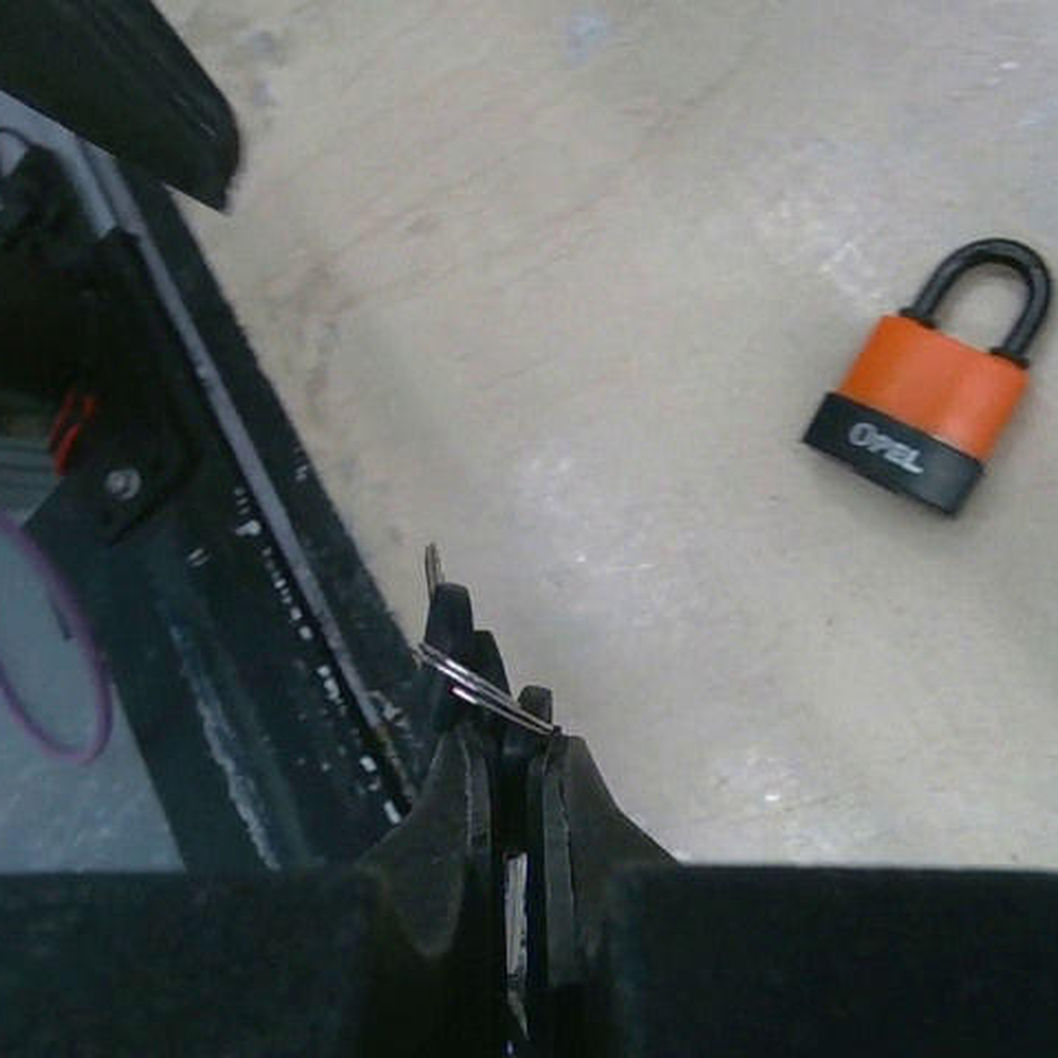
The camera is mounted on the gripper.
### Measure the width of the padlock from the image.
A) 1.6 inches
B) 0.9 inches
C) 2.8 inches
A)

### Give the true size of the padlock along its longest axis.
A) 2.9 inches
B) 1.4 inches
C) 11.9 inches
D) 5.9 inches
A)

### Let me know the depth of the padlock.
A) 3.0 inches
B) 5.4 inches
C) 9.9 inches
C)

